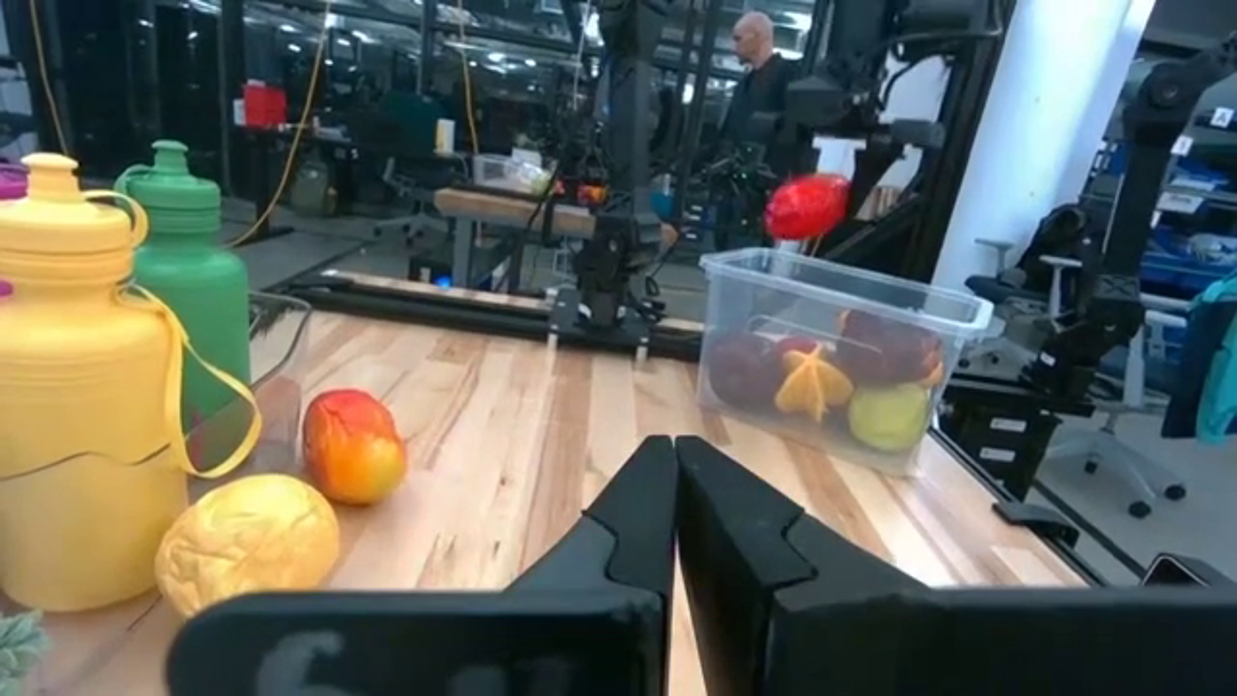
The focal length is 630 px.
> Would a sticker reading 'bigger of the pair' be misplaced if it went on the bin at (835, 339) rather than the yellow-green round fruit at (891, 408)?
no
> When adding a border on one side to centre the bin at (835, 339), which side gets the border, right or left?
right
> On which side should I place a label so it sits over the yellow-green round fruit at (891, 408), left or right?
right
> To keep the bin at (835, 339) in the shot while discarding one half, right or left, which half goes?
left
